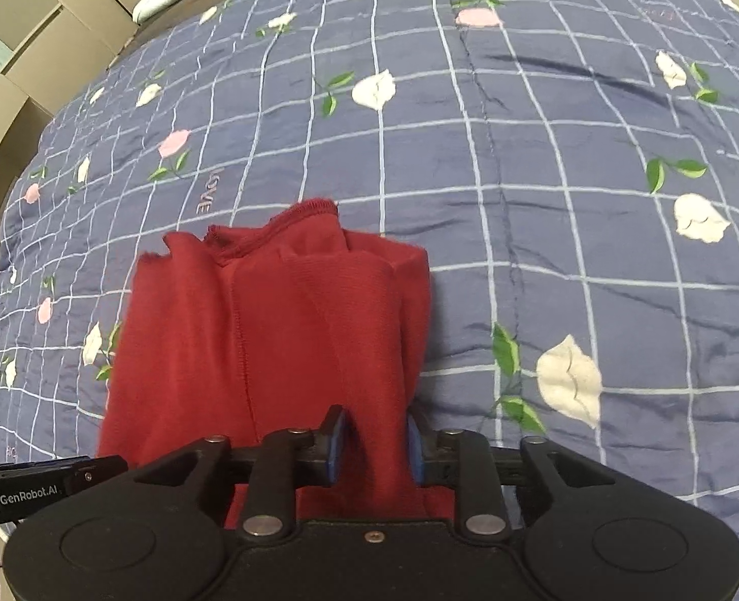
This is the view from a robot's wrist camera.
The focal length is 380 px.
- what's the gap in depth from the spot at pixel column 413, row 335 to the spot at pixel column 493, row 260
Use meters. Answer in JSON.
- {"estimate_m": 0.06}
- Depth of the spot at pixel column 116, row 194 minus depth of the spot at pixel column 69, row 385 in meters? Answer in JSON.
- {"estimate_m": 0.08}
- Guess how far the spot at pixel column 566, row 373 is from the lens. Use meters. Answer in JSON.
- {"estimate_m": 0.20}
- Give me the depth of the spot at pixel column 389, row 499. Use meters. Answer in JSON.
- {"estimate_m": 0.13}
